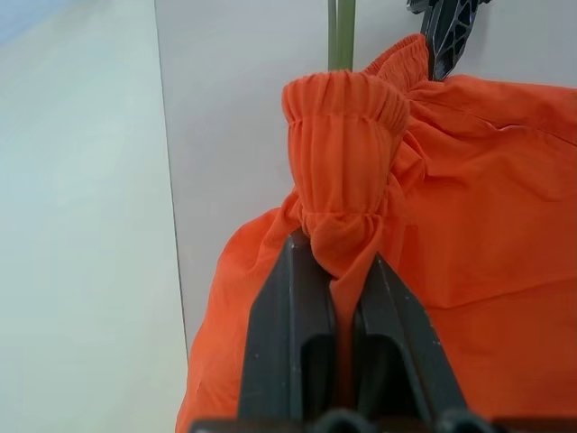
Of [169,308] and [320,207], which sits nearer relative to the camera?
[320,207]

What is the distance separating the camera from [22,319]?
0.363 m

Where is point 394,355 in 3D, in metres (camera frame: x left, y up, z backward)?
(-0.018, -0.024, -0.060)

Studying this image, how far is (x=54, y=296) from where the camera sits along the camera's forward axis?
0.357m

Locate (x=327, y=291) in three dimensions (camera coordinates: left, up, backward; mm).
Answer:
(-7, -14, -66)

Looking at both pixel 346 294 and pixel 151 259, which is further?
pixel 151 259

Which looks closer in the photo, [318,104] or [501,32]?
[318,104]

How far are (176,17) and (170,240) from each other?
312mm

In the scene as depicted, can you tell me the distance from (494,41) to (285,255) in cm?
29.8

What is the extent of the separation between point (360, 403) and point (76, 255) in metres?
0.383

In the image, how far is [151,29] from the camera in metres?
0.467

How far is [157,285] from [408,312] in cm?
28.8

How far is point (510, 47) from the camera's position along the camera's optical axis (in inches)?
10.50

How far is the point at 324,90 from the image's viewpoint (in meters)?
0.068

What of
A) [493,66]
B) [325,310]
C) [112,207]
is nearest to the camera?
[325,310]

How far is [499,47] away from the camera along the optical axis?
0.271 metres

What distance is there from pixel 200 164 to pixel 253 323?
303 millimetres

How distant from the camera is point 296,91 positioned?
7.0 centimetres

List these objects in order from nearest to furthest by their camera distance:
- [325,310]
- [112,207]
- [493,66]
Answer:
[325,310], [493,66], [112,207]

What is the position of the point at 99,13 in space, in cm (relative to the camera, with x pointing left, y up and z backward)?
(29.0, 31.6, -53.7)

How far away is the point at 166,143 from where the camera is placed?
14.77 inches

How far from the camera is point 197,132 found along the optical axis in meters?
0.364

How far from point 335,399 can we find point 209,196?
279mm
